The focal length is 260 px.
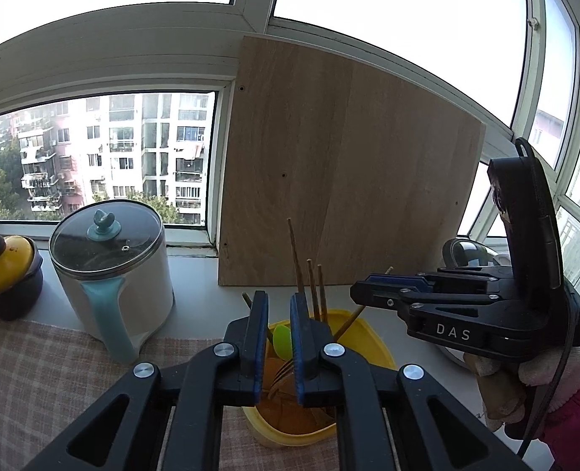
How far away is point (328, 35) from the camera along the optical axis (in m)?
0.357

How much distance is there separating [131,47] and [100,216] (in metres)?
0.257

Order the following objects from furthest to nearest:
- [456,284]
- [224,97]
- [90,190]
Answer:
[90,190] > [224,97] > [456,284]

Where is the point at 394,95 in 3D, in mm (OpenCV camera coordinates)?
(179, -236, 367)

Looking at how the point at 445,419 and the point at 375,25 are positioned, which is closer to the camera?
the point at 445,419

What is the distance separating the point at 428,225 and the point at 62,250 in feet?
2.128

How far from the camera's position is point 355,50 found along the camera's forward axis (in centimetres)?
38.0

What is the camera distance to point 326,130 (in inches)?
14.59

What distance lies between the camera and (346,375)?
2.59 inches

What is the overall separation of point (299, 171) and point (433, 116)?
0.290m

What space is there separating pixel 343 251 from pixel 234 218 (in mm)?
211

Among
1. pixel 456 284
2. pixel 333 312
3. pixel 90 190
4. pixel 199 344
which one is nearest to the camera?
pixel 456 284

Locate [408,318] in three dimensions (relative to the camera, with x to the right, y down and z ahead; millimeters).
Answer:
(65, 45, 126)

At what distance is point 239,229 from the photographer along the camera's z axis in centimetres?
40.8

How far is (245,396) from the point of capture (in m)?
0.064

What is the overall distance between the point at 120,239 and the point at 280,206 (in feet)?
0.797

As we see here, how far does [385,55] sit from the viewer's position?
0.396 metres

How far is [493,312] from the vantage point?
97mm

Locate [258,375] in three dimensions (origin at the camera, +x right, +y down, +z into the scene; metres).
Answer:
(-0.009, 0.043, 0.071)

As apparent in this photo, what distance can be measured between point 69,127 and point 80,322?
365 millimetres

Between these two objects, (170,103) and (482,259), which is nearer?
(170,103)

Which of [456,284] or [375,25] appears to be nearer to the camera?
[456,284]

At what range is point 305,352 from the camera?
0.252ft
